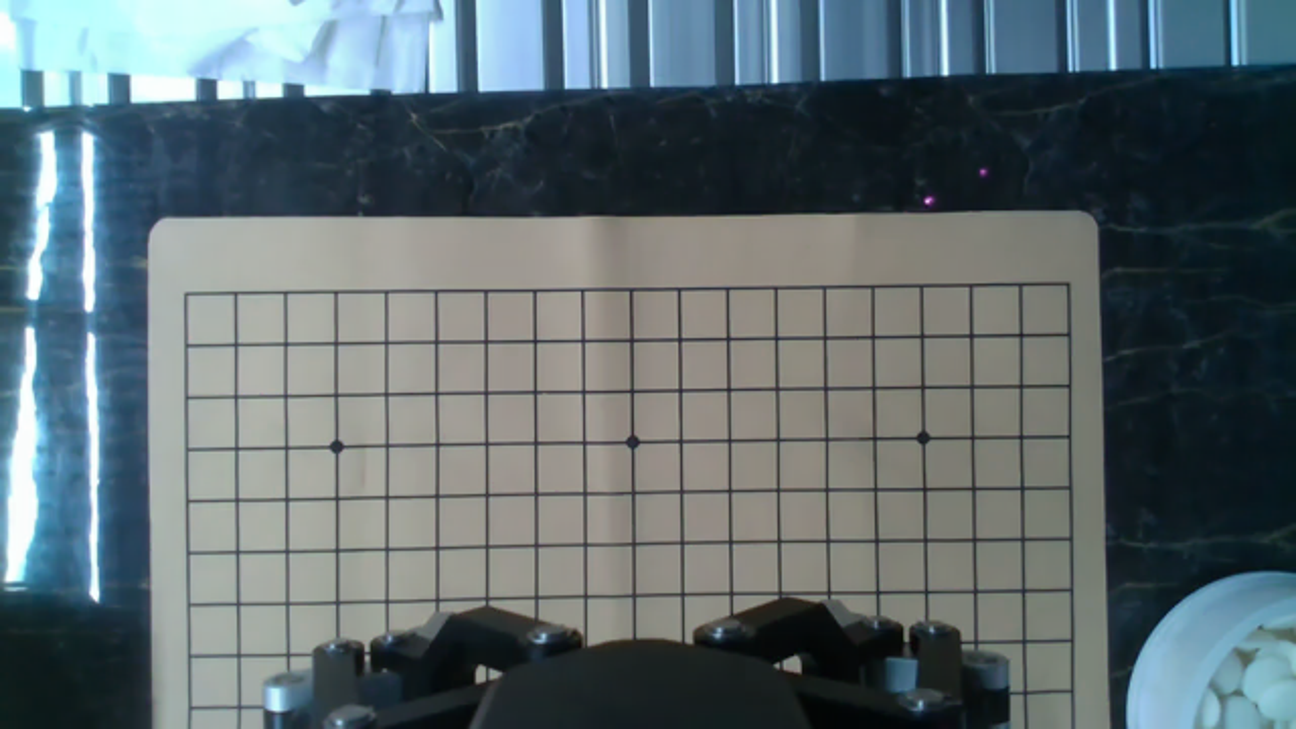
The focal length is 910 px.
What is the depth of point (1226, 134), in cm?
43.1
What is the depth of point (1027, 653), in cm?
42.8
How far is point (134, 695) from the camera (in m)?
0.420
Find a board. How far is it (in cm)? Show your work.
Pixel: (606, 256)
Edges: (152, 476), (1100, 469)
Span in the image = sqrt((1100 - 152)**2 + (476 - 469)**2) = 948 px
Actual span ~ 43.8 cm
Distance = focal length * actual span / span in the image = 910 * 43.8 / 948 = 42.0 cm
